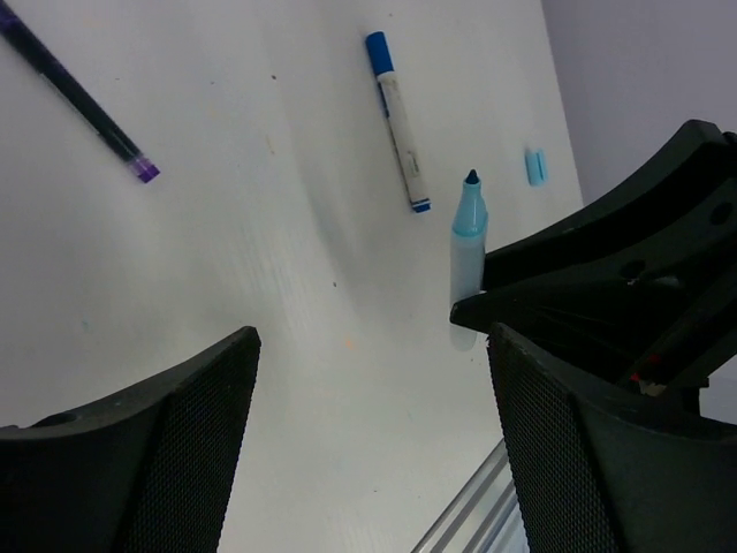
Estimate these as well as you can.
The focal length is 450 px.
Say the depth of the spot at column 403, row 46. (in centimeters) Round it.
around 39 cm
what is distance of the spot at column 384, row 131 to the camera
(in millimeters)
around 359 mm
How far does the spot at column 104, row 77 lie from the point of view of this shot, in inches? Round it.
around 8 in
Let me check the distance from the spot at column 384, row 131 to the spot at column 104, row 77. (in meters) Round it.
around 0.20 m
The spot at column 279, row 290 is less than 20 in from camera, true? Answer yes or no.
yes
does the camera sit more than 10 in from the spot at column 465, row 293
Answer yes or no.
no
